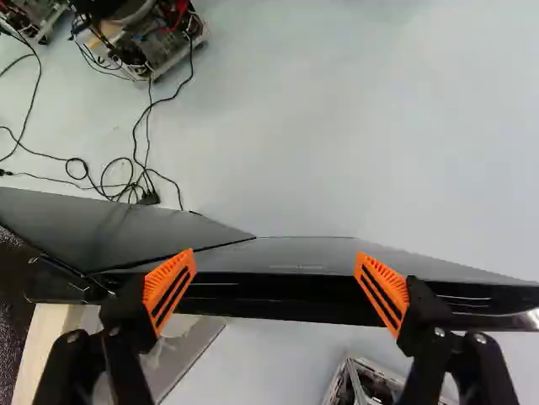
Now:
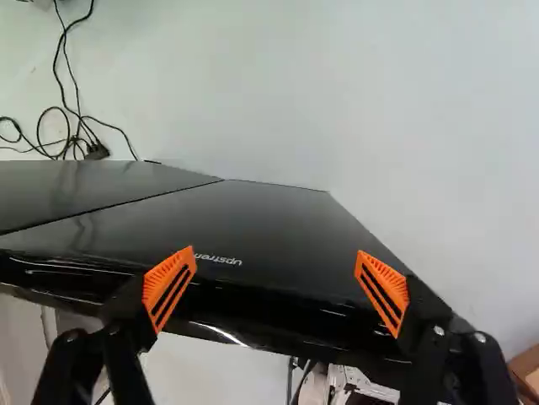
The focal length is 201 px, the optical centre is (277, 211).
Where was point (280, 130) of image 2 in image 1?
[314, 199]
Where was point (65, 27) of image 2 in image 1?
[152, 102]
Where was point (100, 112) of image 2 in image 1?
[162, 168]
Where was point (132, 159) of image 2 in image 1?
[178, 208]
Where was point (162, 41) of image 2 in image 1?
[226, 123]
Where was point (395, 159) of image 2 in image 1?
[421, 237]
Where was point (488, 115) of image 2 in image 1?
[507, 206]
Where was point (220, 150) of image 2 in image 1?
[257, 210]
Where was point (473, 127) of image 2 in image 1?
[494, 216]
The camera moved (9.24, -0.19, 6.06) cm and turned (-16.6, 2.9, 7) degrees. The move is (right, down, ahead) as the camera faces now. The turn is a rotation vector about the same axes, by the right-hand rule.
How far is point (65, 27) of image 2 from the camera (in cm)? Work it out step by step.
Match in image 1: (152, 102)
Lens distortion: too large to triangulate
Depth by eye ≈ 86.0 cm
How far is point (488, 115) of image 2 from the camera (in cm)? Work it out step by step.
Match in image 1: (507, 206)
Lens distortion: too large to triangulate
Depth by eye ≈ 79.7 cm
